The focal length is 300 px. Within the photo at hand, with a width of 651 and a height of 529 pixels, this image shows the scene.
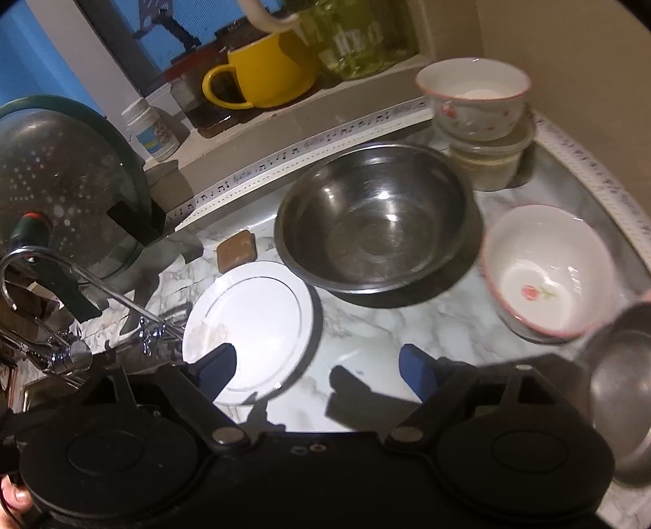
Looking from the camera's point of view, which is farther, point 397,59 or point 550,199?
point 397,59

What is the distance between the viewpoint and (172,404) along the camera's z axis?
0.216ft

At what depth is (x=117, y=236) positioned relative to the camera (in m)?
0.34

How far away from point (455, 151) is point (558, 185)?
122 millimetres

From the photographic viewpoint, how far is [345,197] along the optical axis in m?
0.33

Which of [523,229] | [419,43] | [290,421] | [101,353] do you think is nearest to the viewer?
[523,229]

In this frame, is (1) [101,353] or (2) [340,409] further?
(1) [101,353]

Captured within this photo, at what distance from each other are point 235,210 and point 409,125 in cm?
23.8

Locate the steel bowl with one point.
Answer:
[372,215]

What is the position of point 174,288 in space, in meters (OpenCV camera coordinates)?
(-0.200, 0.016, 0.387)

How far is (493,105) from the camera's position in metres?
0.19

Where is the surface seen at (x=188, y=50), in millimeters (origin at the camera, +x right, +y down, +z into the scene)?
(-151, -261, 252)

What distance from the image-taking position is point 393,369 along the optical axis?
0.768 feet

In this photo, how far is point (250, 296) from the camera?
1.050ft

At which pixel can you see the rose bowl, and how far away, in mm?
(545,273), 216 mm

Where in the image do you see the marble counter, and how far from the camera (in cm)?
[379,329], 25.7 cm

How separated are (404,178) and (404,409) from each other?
0.23 meters

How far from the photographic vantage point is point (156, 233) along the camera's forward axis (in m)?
0.33

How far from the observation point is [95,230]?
324 mm

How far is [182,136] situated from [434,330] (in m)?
0.39
